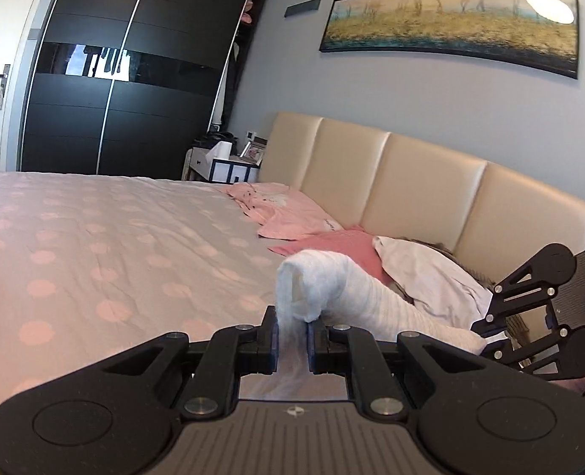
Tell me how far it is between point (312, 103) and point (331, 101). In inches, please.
6.7 in.

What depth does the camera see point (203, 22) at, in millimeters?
2160 mm.

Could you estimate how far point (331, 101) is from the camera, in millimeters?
1725 mm.

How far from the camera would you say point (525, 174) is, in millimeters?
901 mm.

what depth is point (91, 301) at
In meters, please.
0.556 m.

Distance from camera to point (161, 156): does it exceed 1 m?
Yes.

